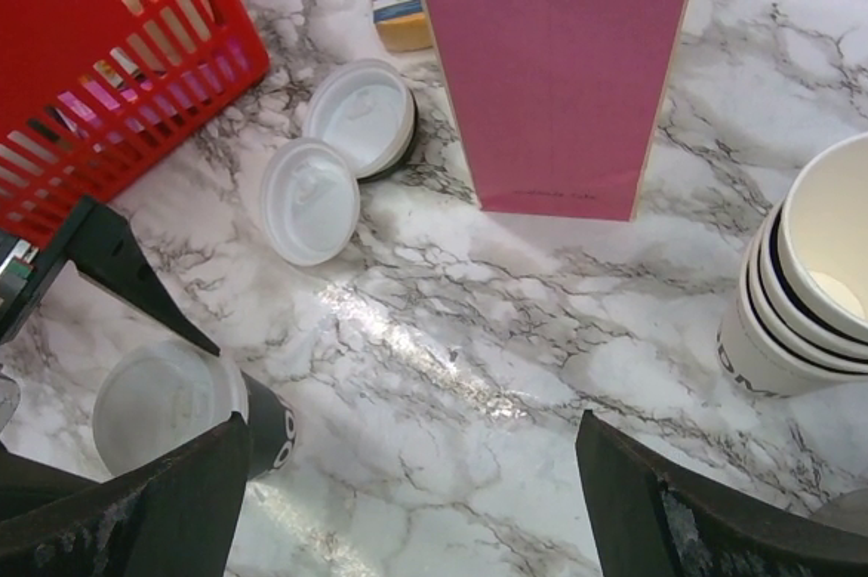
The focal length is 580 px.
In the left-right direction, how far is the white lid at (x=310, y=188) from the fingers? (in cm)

Left 8.6cm.

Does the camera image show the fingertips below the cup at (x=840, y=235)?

Yes.

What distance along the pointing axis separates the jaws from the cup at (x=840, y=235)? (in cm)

9.8cm.

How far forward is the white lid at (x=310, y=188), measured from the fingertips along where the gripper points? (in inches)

11.8in.

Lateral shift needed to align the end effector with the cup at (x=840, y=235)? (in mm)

Right 164mm.

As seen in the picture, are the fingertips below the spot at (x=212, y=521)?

No.

